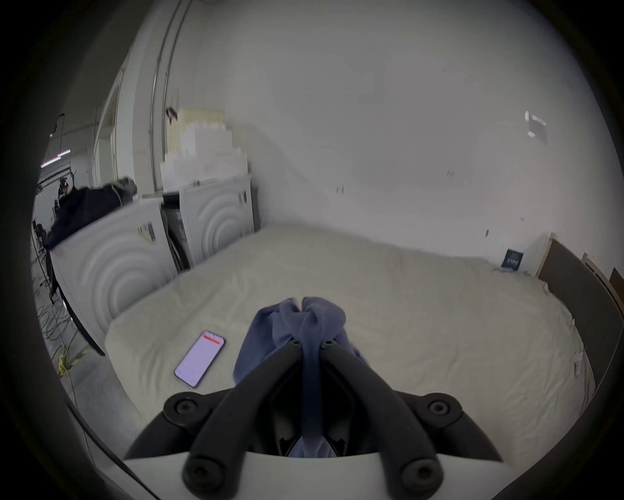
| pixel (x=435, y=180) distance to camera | 32.3 inches. |
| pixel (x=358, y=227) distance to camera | 44.1 inches. |
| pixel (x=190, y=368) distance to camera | 12.9 inches. |
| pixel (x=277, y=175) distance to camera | 46.8 inches. |
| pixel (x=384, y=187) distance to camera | 37.9 inches. |
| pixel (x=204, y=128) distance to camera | 28.8 inches. |
